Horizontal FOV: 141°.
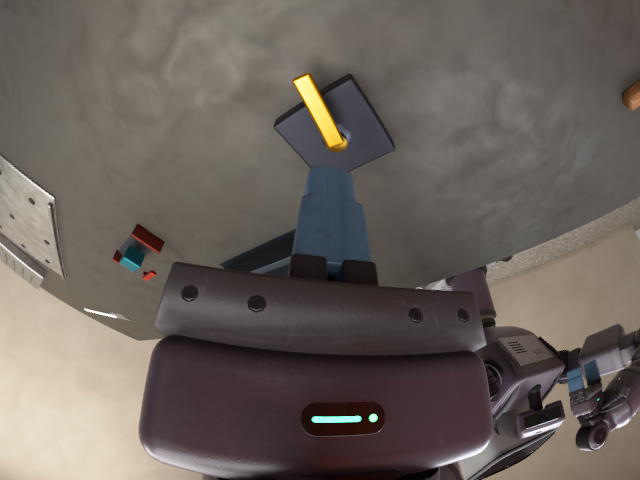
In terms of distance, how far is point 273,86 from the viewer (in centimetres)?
23.6

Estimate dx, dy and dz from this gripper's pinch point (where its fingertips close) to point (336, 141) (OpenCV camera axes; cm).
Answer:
(1.4, -7.7, 11.9)

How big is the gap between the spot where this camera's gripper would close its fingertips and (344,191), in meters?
0.03

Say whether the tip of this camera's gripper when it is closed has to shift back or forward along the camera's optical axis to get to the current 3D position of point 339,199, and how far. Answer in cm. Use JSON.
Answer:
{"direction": "back", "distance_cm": 2.8}

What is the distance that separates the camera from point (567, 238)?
1650 mm

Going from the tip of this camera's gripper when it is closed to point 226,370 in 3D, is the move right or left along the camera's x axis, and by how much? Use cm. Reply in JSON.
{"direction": "left", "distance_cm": 2.3}

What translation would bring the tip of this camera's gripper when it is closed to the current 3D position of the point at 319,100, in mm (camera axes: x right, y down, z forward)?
(-3, -105, 84)

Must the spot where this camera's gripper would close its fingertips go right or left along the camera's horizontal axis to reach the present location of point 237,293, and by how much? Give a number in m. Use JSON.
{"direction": "left", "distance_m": 0.023}

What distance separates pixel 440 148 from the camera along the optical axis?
0.931ft

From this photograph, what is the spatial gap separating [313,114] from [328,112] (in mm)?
14

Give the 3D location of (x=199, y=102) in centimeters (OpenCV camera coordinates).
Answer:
(-13.7, -15.6, 24.6)

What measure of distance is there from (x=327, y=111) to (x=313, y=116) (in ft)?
0.05

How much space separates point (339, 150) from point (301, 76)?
0.09 meters

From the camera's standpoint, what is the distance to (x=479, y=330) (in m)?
0.07

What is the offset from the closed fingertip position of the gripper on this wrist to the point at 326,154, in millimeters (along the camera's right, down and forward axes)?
(5, -75, 154)

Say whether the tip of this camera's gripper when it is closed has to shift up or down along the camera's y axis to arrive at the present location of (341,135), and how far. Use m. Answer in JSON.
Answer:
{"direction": "up", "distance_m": 0.083}

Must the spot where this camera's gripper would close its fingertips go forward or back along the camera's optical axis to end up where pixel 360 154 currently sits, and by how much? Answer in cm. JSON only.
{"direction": "forward", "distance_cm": 15.2}

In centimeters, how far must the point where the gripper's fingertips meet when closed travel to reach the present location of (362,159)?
17.9

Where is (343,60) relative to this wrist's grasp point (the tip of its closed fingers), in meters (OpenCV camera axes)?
(0.021, -0.153, 0.082)

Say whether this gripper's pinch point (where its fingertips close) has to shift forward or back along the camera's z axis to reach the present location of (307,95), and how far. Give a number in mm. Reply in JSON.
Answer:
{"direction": "forward", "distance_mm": 80}
